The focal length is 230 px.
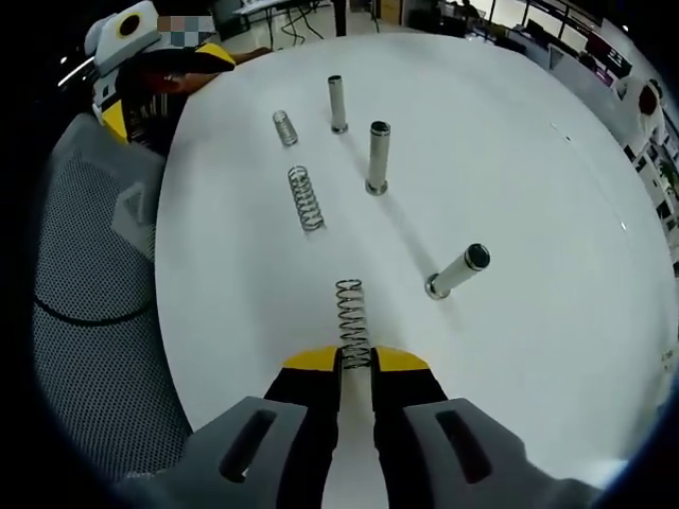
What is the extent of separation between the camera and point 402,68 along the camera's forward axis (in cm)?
26.6

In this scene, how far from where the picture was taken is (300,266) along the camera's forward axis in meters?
0.147

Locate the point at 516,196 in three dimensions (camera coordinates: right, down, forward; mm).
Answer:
(157, -53, 160)

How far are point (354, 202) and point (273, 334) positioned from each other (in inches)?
4.29

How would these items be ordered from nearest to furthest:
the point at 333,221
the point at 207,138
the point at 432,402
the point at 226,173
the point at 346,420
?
the point at 432,402 → the point at 346,420 → the point at 333,221 → the point at 226,173 → the point at 207,138

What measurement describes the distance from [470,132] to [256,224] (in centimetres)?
23.7

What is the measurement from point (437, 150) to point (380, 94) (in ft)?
0.384

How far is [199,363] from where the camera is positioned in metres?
0.124

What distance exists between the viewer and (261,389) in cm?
11.7

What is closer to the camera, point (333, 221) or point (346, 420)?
point (346, 420)

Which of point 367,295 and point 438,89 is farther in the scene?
point 438,89

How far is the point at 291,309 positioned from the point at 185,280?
0.326 ft

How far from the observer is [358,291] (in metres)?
0.138

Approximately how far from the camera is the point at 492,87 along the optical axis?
10.07 inches

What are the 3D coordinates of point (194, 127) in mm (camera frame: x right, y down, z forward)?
(-229, -190, 241)

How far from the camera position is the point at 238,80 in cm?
29.7

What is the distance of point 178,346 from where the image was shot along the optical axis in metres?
0.129

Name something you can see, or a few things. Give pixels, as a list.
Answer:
- mesh chair seat [96,276]
